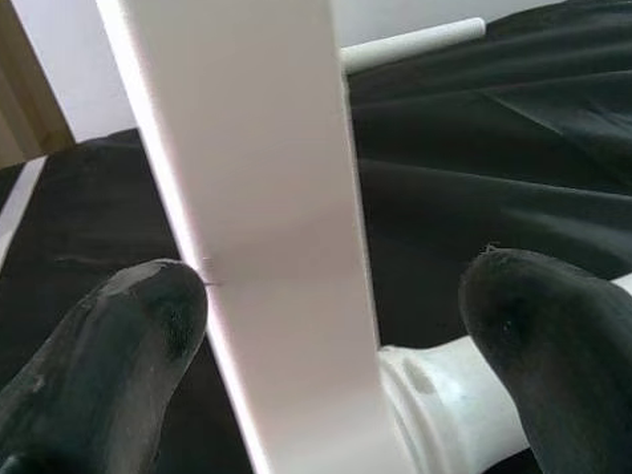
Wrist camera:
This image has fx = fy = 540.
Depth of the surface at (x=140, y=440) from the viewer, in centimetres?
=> Looks like 7 centimetres.
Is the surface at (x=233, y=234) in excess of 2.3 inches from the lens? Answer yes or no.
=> yes
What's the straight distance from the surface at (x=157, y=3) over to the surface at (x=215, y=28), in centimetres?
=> 1 centimetre
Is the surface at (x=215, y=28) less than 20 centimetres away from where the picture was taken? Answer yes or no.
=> yes
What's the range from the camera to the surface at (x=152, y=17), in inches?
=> I'd estimate 3 inches.
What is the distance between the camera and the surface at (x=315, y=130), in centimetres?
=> 10 centimetres from the camera.
